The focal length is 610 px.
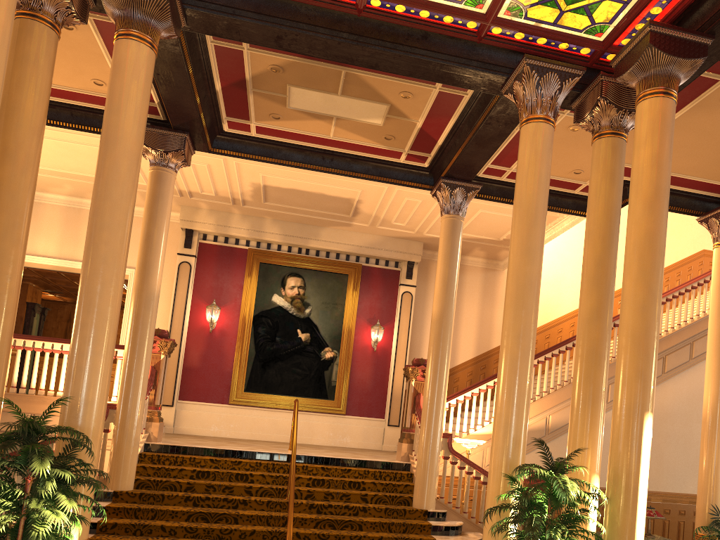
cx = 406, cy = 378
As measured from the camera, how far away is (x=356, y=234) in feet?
44.7

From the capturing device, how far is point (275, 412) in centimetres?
1343

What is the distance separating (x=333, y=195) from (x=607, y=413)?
6573 mm

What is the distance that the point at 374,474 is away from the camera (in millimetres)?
9689

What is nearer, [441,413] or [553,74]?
[553,74]

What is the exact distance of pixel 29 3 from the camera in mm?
5259

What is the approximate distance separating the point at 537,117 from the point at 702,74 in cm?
198

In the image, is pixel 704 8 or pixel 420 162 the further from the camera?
pixel 420 162

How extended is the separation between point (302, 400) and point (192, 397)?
2333 millimetres

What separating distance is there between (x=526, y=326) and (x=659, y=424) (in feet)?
21.6

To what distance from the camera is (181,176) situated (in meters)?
11.2

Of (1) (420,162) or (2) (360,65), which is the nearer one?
(2) (360,65)

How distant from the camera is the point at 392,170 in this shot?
31.5 ft

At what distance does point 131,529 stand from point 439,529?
159 inches

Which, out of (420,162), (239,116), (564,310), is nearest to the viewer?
(239,116)

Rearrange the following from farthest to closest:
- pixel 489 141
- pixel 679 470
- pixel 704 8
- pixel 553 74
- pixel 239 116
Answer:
pixel 679 470 > pixel 239 116 > pixel 489 141 > pixel 553 74 > pixel 704 8

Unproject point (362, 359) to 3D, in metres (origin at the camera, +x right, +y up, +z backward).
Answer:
(-1.04, 0.44, -13.90)

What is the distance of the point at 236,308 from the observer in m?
13.4

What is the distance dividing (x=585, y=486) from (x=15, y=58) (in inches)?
256

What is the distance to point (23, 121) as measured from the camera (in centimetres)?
523

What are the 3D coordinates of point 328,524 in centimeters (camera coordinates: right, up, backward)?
(-107, -200, -836)

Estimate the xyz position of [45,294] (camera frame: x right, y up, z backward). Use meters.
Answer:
(-9.86, 2.27, -16.56)

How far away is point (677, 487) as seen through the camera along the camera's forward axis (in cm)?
1145
